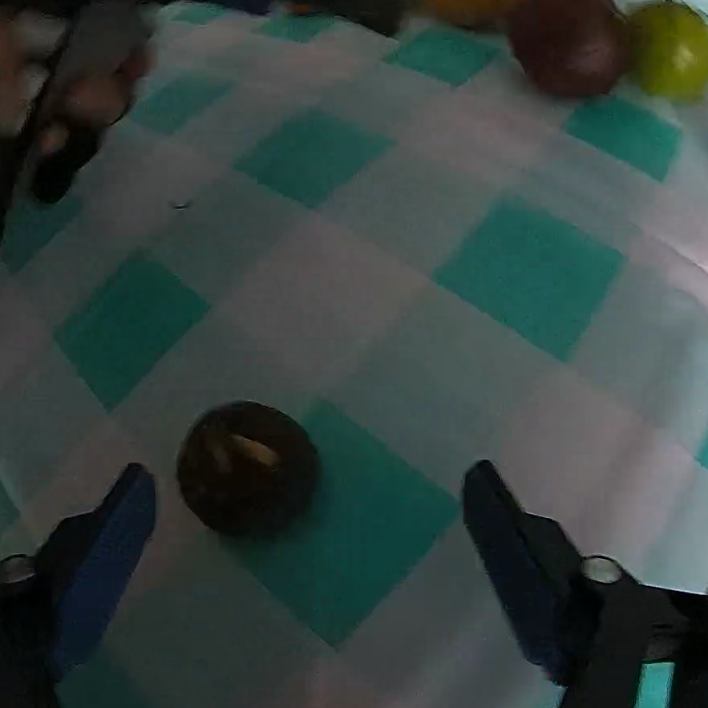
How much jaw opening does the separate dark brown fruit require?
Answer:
0.042 meters, roughly.
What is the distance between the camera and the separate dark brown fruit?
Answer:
I'd estimate 0.130 meters.
